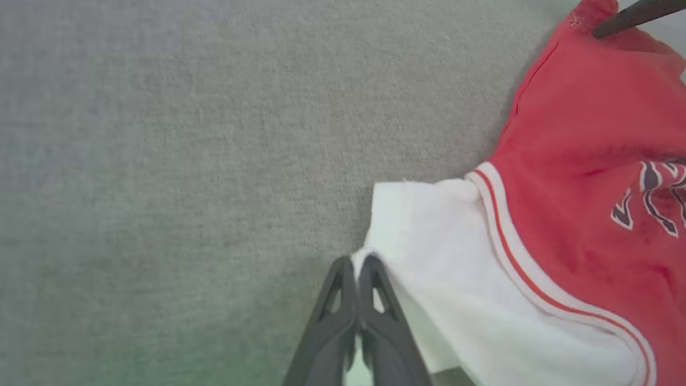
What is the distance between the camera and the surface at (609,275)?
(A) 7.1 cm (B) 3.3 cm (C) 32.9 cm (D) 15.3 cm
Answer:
(D)
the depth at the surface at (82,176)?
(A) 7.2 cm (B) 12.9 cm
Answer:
(B)
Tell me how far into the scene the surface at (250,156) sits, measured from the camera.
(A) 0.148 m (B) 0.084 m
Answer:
(A)
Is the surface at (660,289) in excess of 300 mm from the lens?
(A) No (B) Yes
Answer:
(A)
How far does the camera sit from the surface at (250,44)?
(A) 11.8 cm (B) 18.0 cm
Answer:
(B)
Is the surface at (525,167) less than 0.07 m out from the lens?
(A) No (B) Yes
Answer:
(A)
